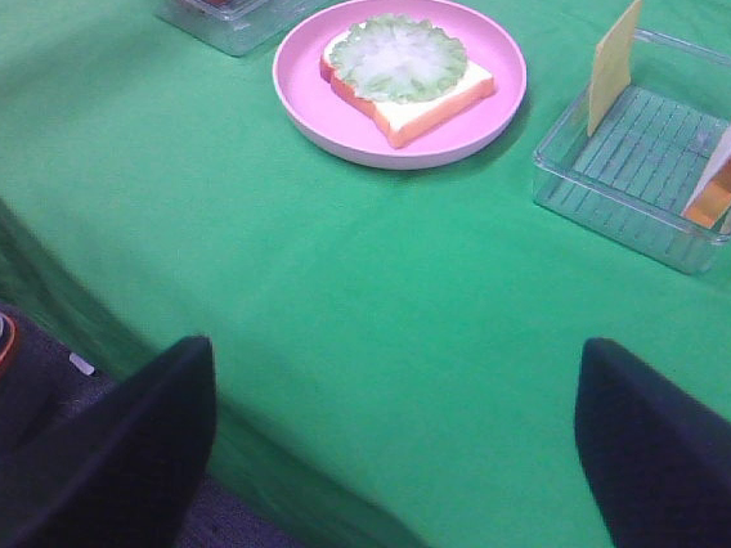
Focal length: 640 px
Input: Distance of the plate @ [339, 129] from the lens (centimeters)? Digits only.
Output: 50
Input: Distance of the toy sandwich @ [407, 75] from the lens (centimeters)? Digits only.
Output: 51
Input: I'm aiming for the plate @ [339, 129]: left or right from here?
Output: left
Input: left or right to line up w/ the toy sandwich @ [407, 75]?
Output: right
